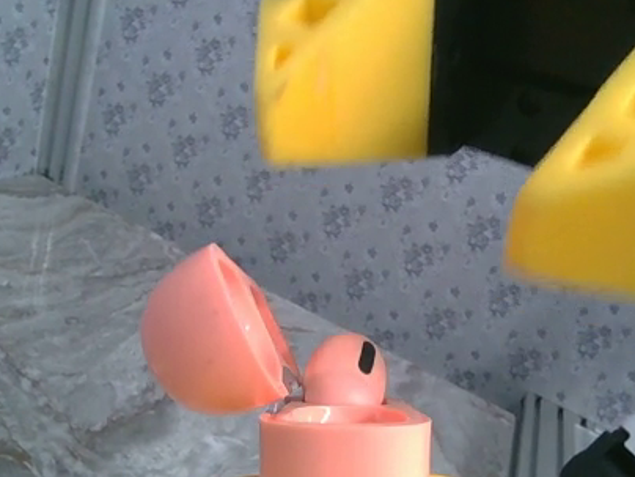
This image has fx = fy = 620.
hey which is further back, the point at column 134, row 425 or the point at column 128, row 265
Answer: point at column 128, row 265
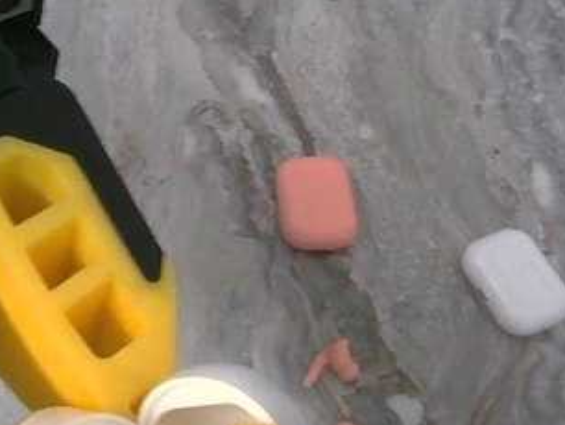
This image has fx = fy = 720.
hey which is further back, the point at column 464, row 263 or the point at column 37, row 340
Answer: point at column 464, row 263
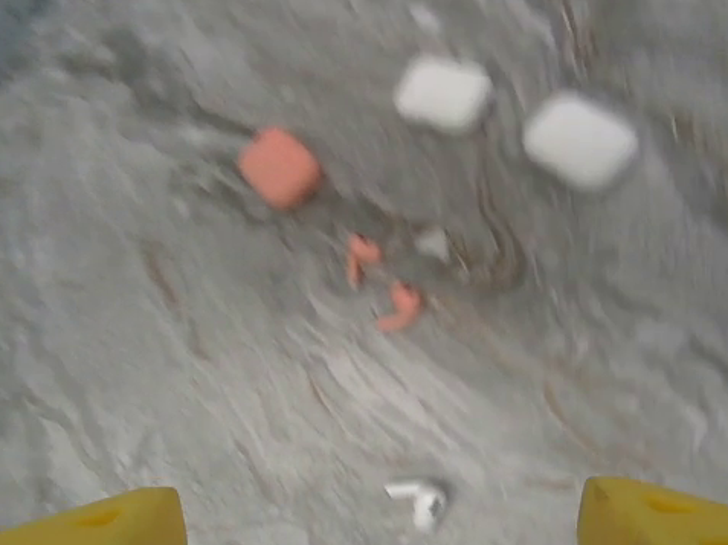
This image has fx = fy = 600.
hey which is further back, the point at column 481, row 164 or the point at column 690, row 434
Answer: point at column 481, row 164
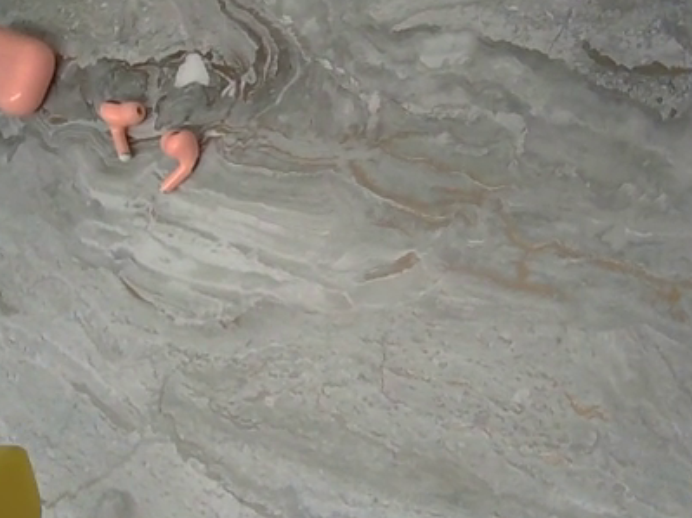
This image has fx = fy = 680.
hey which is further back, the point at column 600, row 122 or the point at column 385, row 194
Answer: point at column 385, row 194
